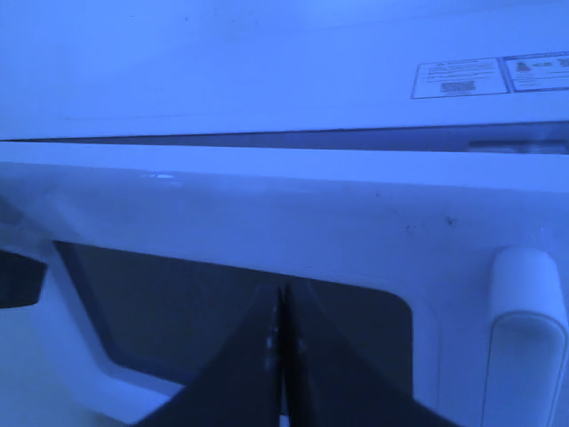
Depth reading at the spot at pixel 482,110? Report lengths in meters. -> The distance between the lens and the spot at pixel 482,110 is 0.196 m.
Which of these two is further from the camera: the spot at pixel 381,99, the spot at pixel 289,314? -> Between the spot at pixel 289,314 and the spot at pixel 381,99, the one that lies farther from the camera is the spot at pixel 381,99.
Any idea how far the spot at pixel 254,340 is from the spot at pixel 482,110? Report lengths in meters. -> In the real scene, the spot at pixel 254,340 and the spot at pixel 482,110 are separated by 0.160 m, point to point.
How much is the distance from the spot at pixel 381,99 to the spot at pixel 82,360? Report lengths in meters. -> As the crow flies, the spot at pixel 381,99 to the spot at pixel 82,360 is 0.298 m.
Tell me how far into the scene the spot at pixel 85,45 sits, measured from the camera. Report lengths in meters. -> From the lens, the spot at pixel 85,45 is about 0.587 m away.
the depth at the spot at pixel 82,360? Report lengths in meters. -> The spot at pixel 82,360 sits 0.345 m from the camera.
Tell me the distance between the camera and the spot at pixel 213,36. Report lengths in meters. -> Relative to the camera, the spot at pixel 213,36 sits at a depth of 0.520 m.
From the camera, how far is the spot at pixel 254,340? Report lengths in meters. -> The distance between the lens and the spot at pixel 254,340 is 0.085 m.
